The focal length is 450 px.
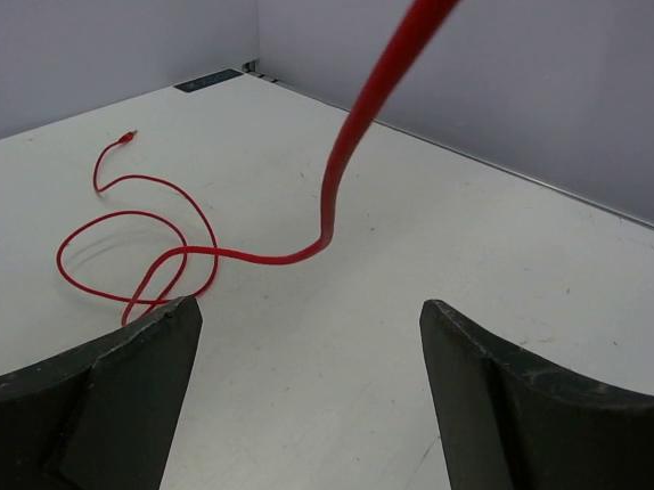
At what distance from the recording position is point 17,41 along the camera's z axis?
47.7 cm

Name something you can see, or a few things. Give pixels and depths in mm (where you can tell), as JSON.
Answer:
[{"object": "plug", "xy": [129, 133], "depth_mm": 516}, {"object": "thin red cord", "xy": [345, 153]}]

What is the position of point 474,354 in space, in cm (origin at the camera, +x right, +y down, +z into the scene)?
(3.1, 2.3, 9.5)

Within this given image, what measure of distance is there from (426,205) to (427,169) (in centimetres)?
7.2

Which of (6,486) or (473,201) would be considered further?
(473,201)

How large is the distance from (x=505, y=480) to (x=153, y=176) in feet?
1.484

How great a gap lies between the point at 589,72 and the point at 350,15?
1.021 feet

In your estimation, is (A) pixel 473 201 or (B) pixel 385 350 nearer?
(B) pixel 385 350

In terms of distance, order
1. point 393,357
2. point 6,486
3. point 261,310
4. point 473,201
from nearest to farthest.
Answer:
1. point 6,486
2. point 393,357
3. point 261,310
4. point 473,201

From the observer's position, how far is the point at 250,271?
0.366 metres

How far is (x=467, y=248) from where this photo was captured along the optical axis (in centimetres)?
40.5

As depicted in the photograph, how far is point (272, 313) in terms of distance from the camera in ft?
1.090

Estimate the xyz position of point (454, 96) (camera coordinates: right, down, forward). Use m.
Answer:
(0.164, -0.191, 0.581)

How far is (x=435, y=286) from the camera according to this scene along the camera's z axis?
366 mm

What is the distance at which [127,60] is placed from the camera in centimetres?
58.2

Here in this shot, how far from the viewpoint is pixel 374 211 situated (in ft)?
1.439

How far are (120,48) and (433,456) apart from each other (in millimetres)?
584

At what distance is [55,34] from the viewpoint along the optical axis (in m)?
0.503
